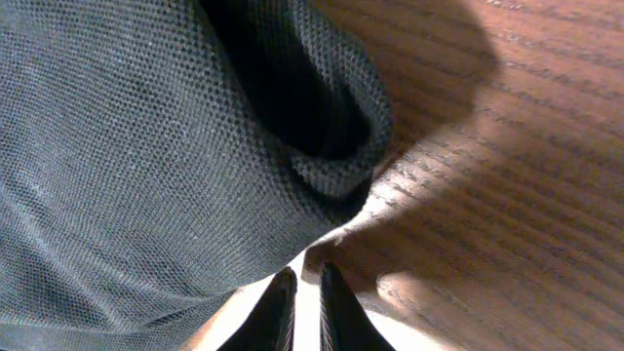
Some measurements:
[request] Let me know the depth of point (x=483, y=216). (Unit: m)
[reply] 0.073 metres.
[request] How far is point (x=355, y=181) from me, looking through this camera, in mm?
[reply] 74 millimetres.
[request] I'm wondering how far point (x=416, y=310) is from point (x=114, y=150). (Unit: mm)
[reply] 94 millimetres.
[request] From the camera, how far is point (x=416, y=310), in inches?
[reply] 3.4 inches.
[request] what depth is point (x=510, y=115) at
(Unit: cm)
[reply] 6.6 centimetres.
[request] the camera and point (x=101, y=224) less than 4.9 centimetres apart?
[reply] Nope.
